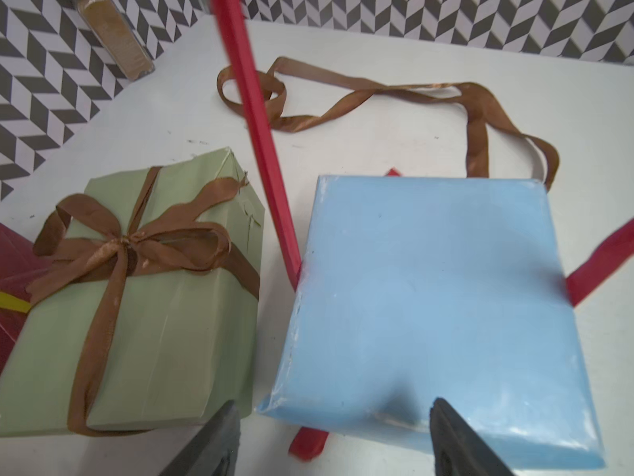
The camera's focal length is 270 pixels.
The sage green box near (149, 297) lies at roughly sixteen centimetres from the camera.
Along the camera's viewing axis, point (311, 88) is thirty-six centimetres out.
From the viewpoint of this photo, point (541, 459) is ten centimetres away.
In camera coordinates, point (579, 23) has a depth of thirty-five centimetres.
